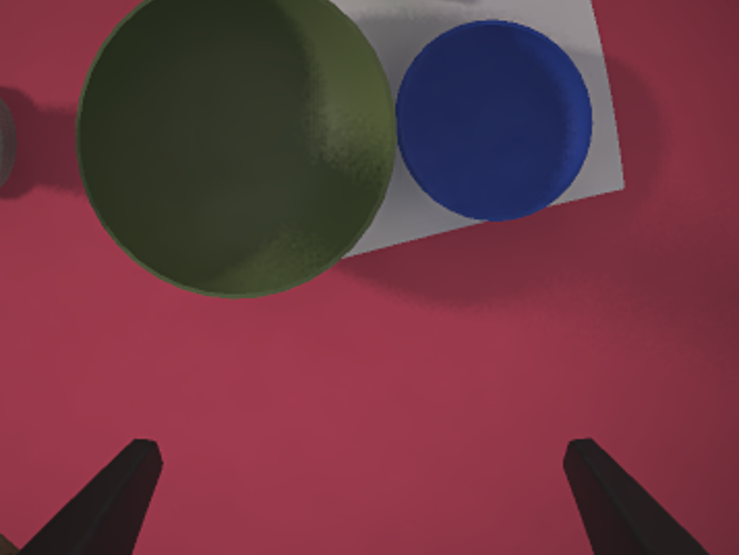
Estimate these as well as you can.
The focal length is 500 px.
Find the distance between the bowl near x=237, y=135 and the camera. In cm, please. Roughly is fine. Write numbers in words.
thirty-one centimetres
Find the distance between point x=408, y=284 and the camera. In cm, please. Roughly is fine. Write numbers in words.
thirty-five centimetres
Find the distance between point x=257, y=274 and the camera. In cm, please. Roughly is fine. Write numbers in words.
thirty centimetres
